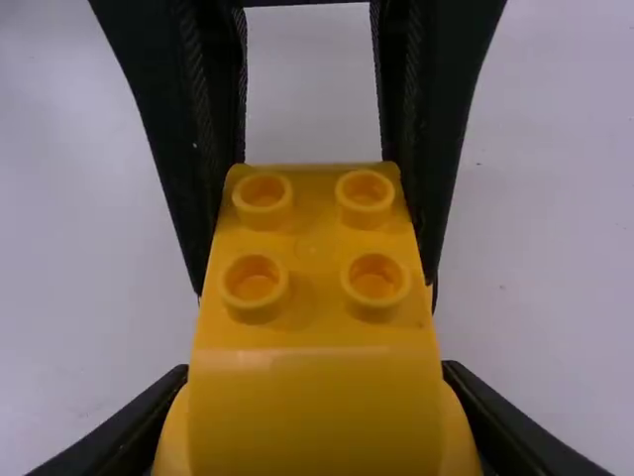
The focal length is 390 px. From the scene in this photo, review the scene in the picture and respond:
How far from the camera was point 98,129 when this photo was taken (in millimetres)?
179

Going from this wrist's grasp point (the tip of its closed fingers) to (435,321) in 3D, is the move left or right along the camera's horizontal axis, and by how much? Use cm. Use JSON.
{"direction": "right", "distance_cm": 3.4}

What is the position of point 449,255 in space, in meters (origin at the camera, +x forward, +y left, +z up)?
(0.132, -0.045, -0.004)

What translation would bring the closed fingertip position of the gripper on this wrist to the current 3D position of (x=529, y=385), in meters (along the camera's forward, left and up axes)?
(0.010, -0.057, -0.004)

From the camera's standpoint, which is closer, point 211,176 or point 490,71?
point 211,176

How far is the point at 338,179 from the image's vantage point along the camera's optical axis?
0.070m

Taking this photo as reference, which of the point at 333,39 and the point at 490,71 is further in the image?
the point at 333,39

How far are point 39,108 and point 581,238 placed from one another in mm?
247

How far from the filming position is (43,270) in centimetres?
12.9

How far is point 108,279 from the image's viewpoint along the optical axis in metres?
0.127

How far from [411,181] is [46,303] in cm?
12.0

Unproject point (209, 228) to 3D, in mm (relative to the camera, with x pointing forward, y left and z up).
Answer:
(64, 18, 2)

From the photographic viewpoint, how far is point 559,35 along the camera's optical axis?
0.240m

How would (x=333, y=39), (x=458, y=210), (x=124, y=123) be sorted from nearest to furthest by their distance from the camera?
(x=458, y=210)
(x=124, y=123)
(x=333, y=39)

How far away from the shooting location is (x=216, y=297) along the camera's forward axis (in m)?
0.056

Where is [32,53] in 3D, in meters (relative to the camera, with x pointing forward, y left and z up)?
(0.227, 0.169, 0.112)

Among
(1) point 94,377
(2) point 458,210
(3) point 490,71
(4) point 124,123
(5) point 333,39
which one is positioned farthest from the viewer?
(5) point 333,39

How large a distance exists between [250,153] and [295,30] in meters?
0.125

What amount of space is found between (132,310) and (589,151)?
0.631 ft

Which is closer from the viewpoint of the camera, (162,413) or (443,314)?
(162,413)

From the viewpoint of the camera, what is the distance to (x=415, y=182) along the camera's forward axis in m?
0.064

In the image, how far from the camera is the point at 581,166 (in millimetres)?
162

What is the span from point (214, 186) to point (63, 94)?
18.8cm

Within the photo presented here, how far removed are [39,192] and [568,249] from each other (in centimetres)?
20.0

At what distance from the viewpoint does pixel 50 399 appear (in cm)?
10.3

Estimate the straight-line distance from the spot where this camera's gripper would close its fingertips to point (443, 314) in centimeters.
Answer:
4.6

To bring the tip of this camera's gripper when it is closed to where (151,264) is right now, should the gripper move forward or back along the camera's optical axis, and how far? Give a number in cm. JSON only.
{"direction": "forward", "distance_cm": 3.6}
